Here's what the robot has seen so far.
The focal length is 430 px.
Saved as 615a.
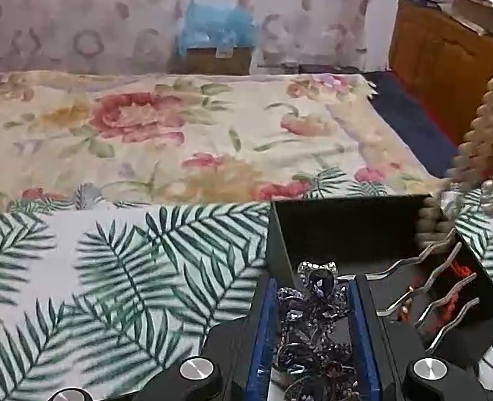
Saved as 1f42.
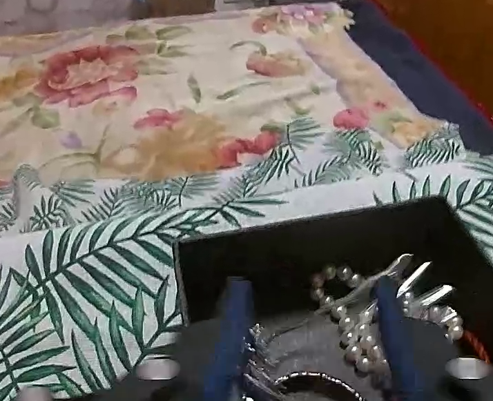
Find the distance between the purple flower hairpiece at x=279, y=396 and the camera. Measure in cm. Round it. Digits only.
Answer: 17
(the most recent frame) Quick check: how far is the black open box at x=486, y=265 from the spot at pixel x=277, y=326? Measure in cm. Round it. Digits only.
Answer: 10
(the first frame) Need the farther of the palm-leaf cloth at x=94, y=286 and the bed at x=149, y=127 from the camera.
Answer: bed
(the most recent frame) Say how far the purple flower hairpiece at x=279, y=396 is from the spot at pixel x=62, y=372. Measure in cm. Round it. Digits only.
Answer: 11
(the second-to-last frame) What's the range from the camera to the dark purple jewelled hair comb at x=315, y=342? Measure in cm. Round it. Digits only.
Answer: 12
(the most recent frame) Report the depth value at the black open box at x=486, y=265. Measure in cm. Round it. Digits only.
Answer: 16
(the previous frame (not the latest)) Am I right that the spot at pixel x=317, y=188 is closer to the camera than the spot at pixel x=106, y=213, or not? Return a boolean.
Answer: false
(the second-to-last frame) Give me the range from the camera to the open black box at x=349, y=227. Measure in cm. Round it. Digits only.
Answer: 32
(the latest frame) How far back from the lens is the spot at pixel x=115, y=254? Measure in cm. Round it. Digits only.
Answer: 23
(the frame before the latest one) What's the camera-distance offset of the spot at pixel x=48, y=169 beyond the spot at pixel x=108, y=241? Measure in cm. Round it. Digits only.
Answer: 56
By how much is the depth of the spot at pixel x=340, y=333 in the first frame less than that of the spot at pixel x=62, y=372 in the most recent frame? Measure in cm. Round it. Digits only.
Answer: 6
